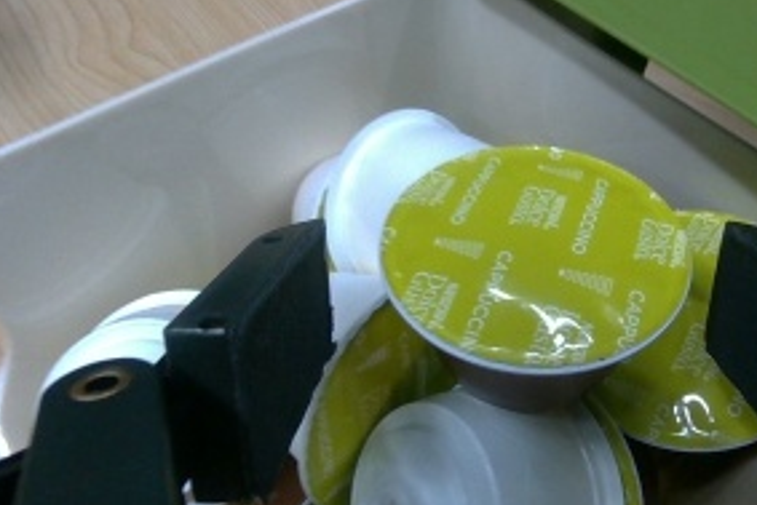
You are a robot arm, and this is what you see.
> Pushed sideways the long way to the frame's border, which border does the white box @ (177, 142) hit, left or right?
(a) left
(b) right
(b)
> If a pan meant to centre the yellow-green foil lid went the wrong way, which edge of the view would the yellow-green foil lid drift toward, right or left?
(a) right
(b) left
(a)
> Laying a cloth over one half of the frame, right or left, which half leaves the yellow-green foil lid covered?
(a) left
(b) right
(b)
